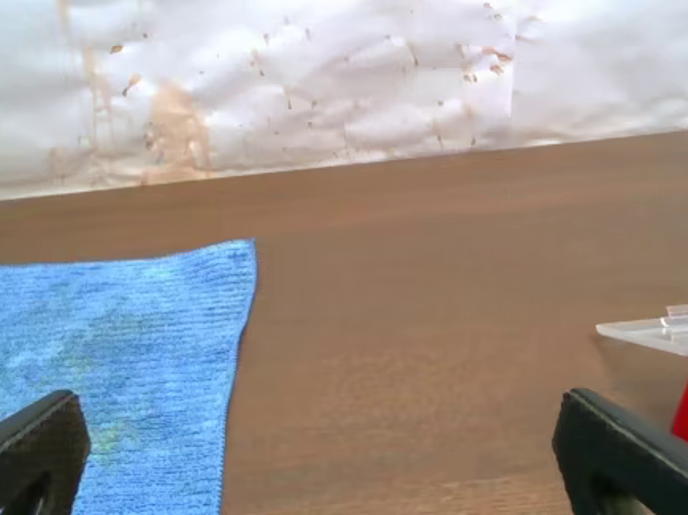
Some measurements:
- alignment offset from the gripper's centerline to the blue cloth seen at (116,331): Left by 15.6 centimetres and down by 16.1 centimetres.
